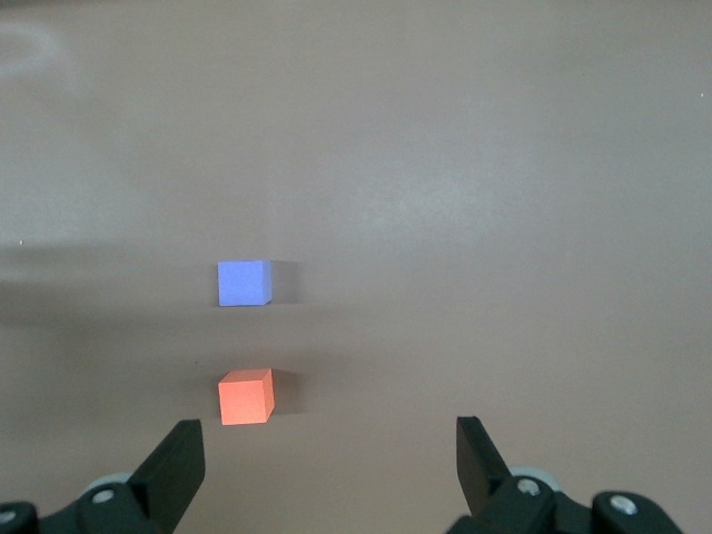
What's the distance to the orange block at pixel 246,397 from the camera position? Answer in centimeters. Roughly is fine. Format: JSON
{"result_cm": 59}

Depth to the purple block at pixel 244,283, please. Answer in centimeters. Roughly is fine. Format: JSON
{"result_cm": 58}

What's the length of the vector from pixel 692,378 to the orange block at pixel 246,397? Answer in centimeters. Roughly is fine. Format: JSON
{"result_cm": 67}

Say the depth of pixel 7,142. Answer in centimeters. Roughly is fine. Format: JSON
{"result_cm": 63}

Find the depth of pixel 692,378. Answer in centimeters. Roughly is fine. Format: JSON
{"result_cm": 65}

Camera-to-pixel 366,224 range? Answer in centimeters. Roughly is fine. Format: JSON
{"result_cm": 64}

